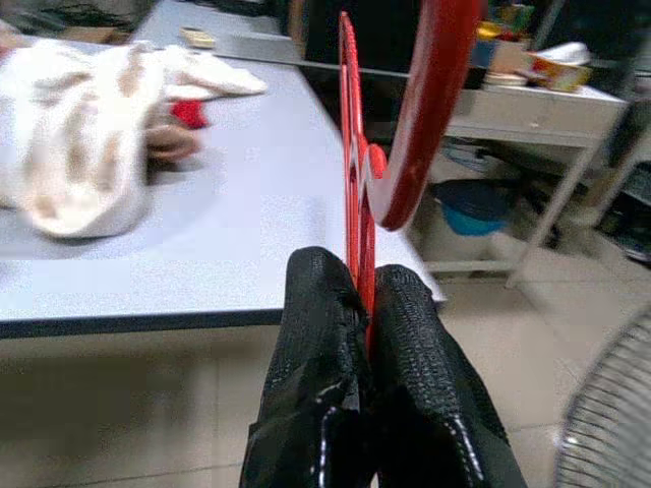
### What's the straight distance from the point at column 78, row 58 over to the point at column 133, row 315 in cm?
26.2

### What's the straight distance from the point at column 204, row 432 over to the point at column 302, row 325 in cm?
94.2

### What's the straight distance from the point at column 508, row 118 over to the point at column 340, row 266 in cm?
107.9

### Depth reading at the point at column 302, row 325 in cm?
6.6

